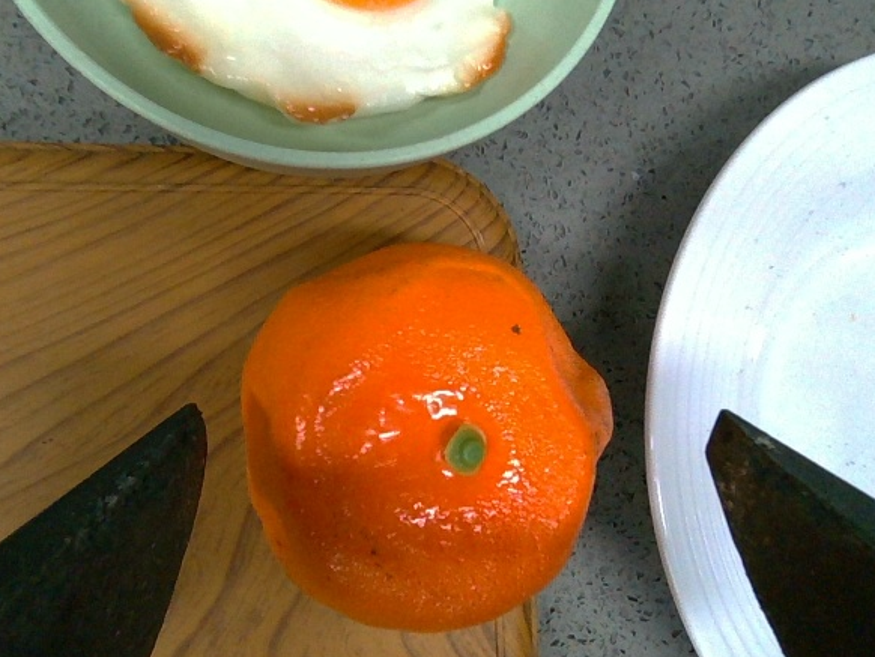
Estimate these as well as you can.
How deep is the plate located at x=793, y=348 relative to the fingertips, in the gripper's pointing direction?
Roughly 0.075 meters ahead of the tips.
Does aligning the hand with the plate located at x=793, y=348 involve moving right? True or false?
True
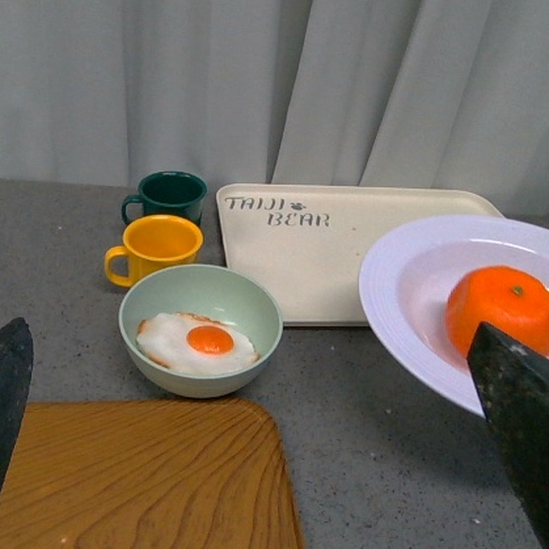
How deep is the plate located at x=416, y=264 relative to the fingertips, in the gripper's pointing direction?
Roughly 0.286 meters ahead of the tips.
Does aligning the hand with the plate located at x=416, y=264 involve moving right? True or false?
True
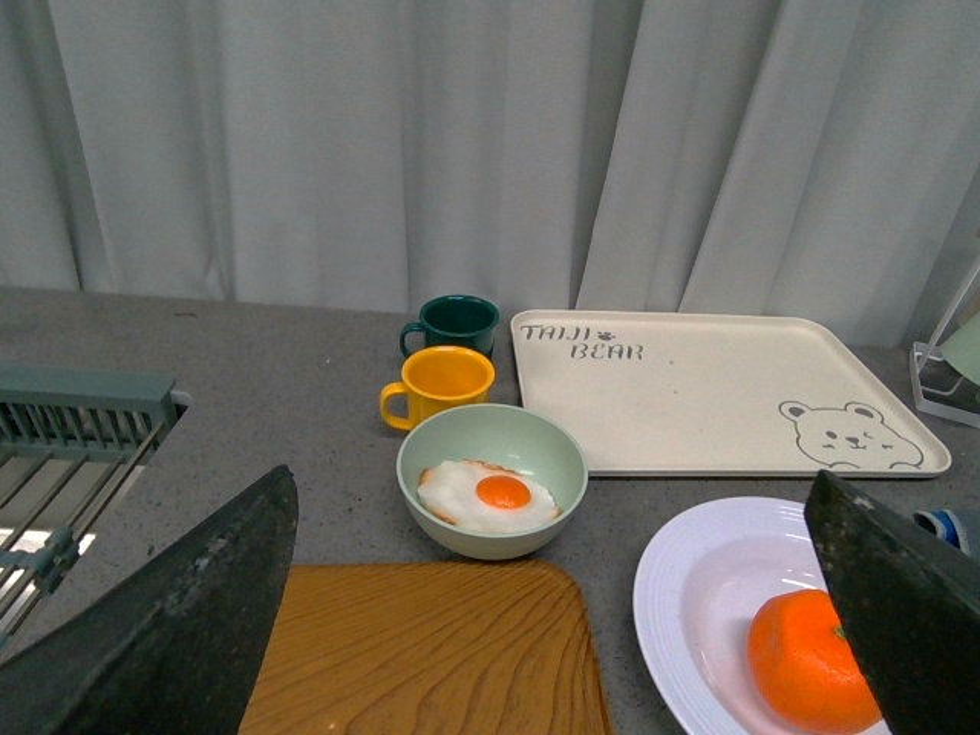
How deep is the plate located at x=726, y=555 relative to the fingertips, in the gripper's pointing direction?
Roughly 0.222 meters ahead of the tips.
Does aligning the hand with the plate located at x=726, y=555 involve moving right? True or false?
True
